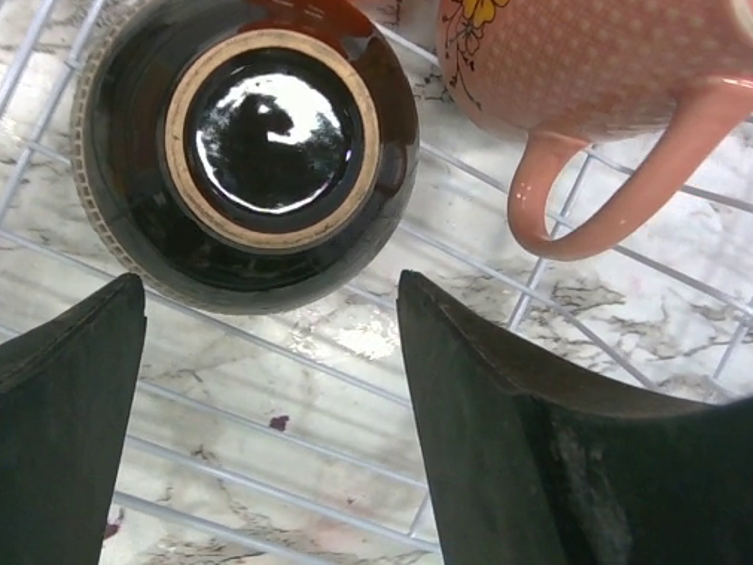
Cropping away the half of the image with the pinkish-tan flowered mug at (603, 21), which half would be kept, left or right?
left
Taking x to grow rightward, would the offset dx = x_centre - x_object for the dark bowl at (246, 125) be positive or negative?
positive
